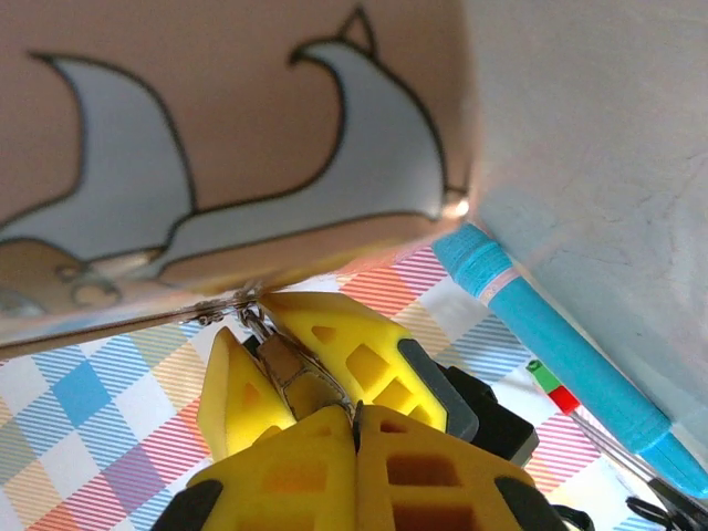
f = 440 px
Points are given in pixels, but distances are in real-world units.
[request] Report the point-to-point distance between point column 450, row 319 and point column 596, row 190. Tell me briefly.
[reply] approx 526 mm
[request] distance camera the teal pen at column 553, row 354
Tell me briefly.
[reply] That's 300 mm.
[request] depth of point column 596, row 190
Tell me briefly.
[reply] Point column 596, row 190 sits about 166 mm away.
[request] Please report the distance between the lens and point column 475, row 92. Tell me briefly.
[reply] Somewhere near 200 mm.
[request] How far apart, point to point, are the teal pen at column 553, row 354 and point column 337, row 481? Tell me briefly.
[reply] Around 279 mm.
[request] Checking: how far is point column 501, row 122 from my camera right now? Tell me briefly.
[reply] Point column 501, row 122 sits about 197 mm away.
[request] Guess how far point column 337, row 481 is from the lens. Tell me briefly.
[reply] Roughly 62 mm from the viewpoint.
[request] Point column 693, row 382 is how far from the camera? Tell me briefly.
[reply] Point column 693, row 382 sits about 205 mm away.
